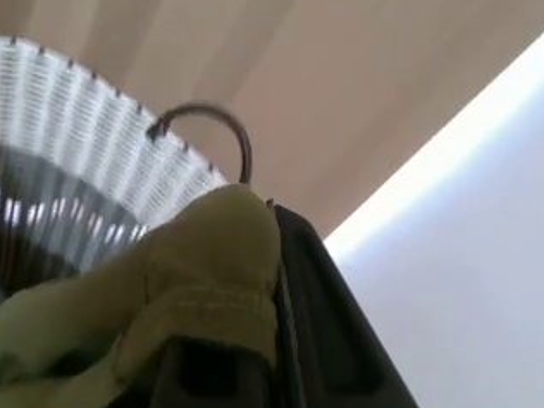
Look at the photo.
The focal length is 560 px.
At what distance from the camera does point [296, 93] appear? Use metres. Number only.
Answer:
0.968
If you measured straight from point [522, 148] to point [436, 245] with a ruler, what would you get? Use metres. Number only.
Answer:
0.187
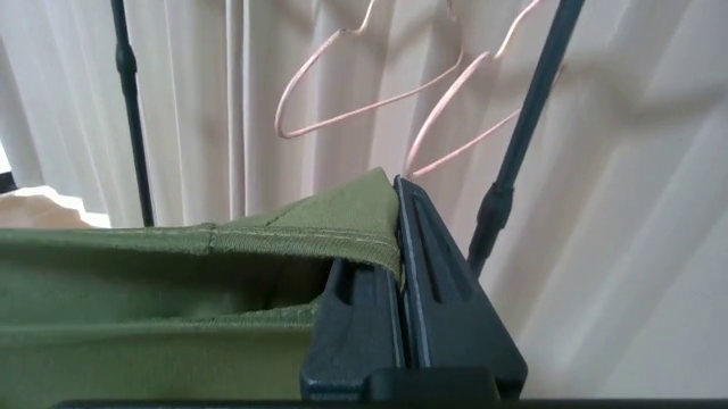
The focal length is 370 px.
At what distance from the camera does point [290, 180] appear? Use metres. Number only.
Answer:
0.799
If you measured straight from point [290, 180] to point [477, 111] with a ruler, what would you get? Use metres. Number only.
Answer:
0.410
